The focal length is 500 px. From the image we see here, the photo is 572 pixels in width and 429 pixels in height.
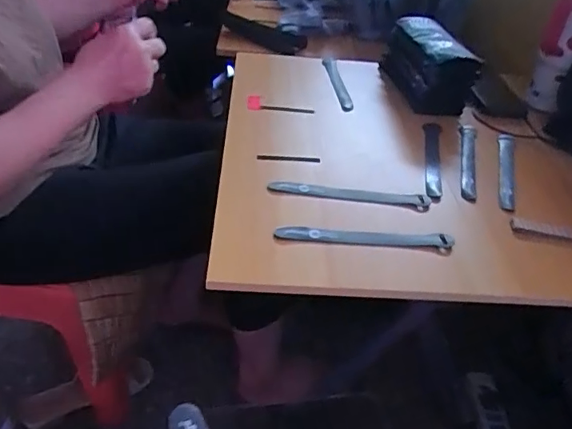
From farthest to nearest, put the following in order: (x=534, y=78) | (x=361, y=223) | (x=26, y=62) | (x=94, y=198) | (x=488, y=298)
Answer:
(x=534, y=78) > (x=26, y=62) > (x=94, y=198) > (x=361, y=223) > (x=488, y=298)

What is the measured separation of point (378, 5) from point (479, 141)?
78.3cm

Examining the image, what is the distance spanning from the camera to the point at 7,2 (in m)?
0.799

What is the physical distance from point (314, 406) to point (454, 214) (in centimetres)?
41.1

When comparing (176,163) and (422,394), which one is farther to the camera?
(422,394)

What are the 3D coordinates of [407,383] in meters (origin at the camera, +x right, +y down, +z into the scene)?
(0.217, 0.302, 0.895)

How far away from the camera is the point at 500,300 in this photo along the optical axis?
523 millimetres

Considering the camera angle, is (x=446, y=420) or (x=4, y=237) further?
(x=446, y=420)

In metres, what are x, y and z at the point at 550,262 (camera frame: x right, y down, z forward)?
(0.318, 0.057, 0.603)

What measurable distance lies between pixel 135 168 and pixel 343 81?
43.2cm

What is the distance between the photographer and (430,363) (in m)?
0.894

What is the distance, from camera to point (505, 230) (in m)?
0.624

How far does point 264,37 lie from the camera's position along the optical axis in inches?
50.10

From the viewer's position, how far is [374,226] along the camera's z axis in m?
0.580

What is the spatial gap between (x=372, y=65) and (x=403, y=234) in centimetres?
57.7

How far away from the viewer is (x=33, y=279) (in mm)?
731

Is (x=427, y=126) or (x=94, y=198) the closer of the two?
(x=94, y=198)

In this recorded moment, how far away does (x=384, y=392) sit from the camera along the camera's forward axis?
88.8 cm

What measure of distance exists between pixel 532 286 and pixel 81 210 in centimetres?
57.9

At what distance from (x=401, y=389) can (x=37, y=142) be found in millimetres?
709

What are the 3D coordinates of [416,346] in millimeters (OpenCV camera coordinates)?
(228, 230, 877)

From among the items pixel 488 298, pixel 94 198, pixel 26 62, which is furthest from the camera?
pixel 26 62

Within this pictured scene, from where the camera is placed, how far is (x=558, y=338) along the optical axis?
40.20 inches
